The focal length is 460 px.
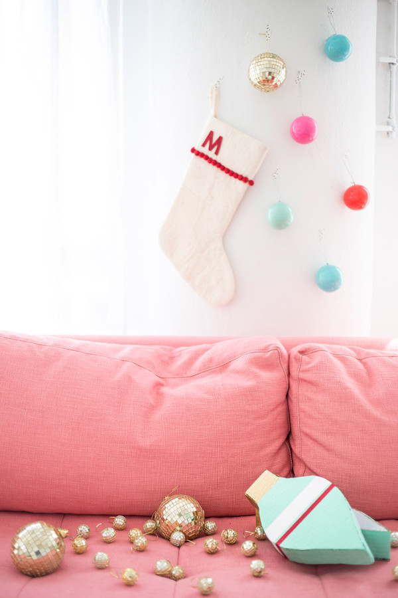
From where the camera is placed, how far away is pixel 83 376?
1107 millimetres

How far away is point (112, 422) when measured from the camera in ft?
3.45

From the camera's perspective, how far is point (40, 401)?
106 cm

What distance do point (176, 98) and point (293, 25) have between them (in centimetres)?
48

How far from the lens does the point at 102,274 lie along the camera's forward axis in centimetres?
184

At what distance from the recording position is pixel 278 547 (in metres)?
0.87

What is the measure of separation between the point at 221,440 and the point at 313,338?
52cm

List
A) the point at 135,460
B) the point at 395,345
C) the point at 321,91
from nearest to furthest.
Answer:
the point at 135,460 < the point at 395,345 < the point at 321,91

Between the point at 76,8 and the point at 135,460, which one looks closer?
the point at 135,460

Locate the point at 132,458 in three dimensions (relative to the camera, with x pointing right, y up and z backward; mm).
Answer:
(-148, -352, -1026)

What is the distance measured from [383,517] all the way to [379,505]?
0.04 m

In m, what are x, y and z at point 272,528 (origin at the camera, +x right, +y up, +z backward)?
(0.14, -0.44, -0.88)

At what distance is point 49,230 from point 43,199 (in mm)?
122

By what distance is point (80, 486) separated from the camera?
1.02m

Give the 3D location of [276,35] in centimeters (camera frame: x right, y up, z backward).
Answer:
(28, 94, -165)

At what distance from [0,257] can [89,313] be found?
0.40 meters

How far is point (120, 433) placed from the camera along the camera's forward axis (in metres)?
1.04

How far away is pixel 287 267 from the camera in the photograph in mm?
1720

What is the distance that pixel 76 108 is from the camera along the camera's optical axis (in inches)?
70.8

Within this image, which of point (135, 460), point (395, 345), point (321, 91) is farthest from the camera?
point (321, 91)

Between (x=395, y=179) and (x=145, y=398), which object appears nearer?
(x=145, y=398)

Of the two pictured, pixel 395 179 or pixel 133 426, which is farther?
pixel 395 179

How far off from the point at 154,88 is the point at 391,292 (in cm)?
128
